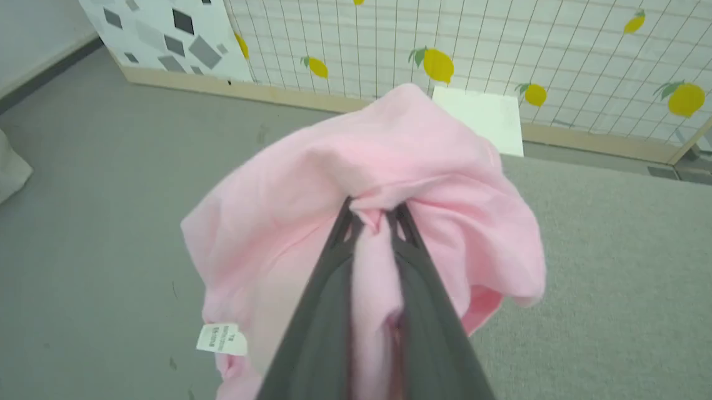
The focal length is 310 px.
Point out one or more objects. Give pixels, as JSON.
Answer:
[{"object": "garment", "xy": [401, 155]}, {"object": "small white label", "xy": [222, 339]}]

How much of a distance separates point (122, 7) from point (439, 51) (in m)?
0.876

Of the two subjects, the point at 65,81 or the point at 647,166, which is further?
the point at 65,81

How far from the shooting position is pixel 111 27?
0.881m

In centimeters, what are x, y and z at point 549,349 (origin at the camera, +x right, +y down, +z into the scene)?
(13.7, 10.6, 21.8)

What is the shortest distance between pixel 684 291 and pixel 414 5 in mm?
642

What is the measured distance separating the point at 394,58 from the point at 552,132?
1.471 ft

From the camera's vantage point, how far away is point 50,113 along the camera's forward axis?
1.006m

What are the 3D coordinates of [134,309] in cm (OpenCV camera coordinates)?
(-43.6, 21.6, 61.4)

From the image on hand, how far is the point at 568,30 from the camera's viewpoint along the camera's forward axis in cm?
58.2

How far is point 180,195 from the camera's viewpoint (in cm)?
77.4

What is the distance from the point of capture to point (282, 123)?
914 mm

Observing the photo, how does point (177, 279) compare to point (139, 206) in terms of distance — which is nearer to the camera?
point (177, 279)

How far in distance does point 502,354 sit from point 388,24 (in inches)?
26.86

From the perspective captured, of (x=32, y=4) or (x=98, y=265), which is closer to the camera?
(x=98, y=265)

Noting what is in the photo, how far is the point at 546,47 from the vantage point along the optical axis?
617mm

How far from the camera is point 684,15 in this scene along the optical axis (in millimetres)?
501

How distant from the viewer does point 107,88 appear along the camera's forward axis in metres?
1.071
